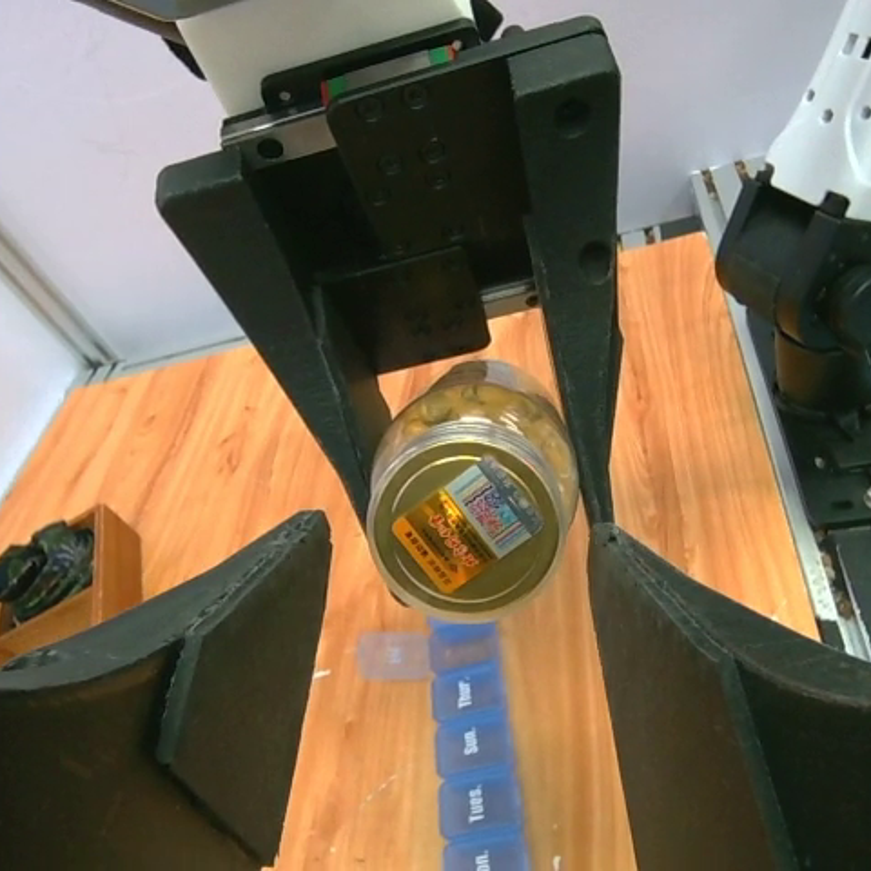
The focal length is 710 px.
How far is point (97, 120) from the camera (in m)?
0.678
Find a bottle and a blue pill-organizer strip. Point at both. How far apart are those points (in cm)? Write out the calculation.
Bottle: at (476, 472), depth ≈ 13.7 cm
Blue pill-organizer strip: at (479, 799), depth ≈ 33.8 cm
Difference in the image plane ≈ 16.6 cm
Depth difference = 33.8 - 13.7 = 20.1 cm
Distance = √(difference in the image plane² + depth difference²) = √(16.6² + 20.1²) = 26.1 cm
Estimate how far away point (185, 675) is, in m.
0.077
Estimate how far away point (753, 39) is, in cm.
58.3
